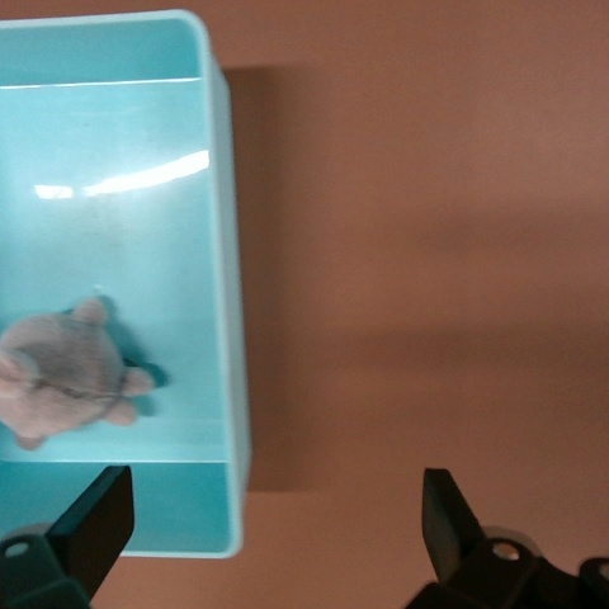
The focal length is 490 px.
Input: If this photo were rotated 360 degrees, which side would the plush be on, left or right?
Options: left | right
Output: left
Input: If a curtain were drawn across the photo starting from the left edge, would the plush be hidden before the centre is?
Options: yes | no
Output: yes
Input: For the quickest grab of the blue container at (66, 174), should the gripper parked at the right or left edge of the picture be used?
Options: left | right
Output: left
